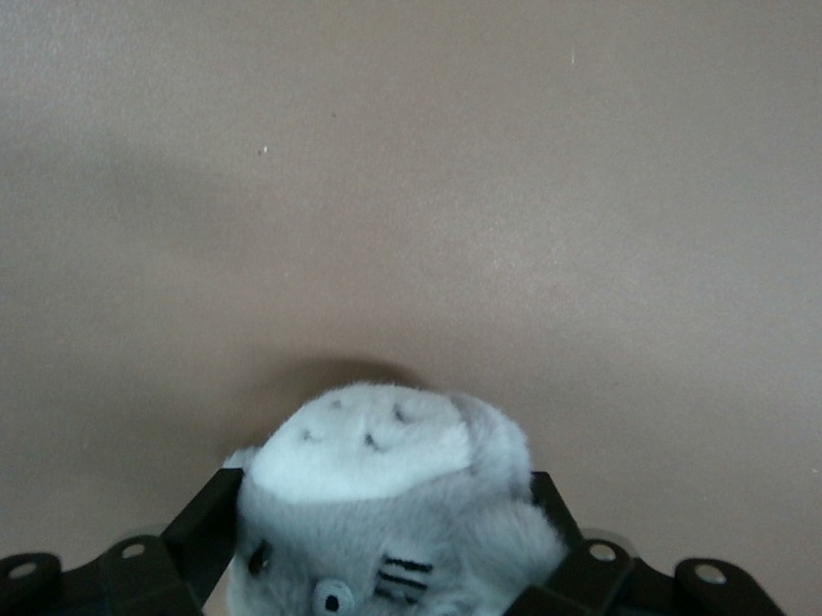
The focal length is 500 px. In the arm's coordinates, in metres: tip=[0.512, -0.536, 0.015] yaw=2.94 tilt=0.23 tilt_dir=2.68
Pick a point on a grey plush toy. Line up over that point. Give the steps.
Grey plush toy: pixel (387, 515)
Going straight down, the gripper lands at: (383, 501)
Gap right in the picture ~ -0.005 m
Gap up in the picture ~ 0.020 m, after correcting for the viewing angle (in raw pixels, the point is below the landing spot)
Picture right, in the arm's axes = (cos(yaw), sin(yaw)) = (cos(2.94), sin(2.94)) = (-0.980, 0.200)
Picture up, in the arm's axes = (-sin(yaw), cos(yaw)) = (-0.200, -0.980)
Move = gap right * picture right + gap up * picture up = -0.005 * (-0.980, 0.200) + 0.020 * (-0.200, -0.980) = (0.001, -0.021) m
Goal = tip + move = (0.512, -0.536) + (0.001, -0.021) = (0.513, -0.557) m
Length of the move = sqrt(0.001**2 + (-0.021)**2) = 0.021 m
Lined up before moving (within 0.02 m)? 0.021 >= 0.02, so no
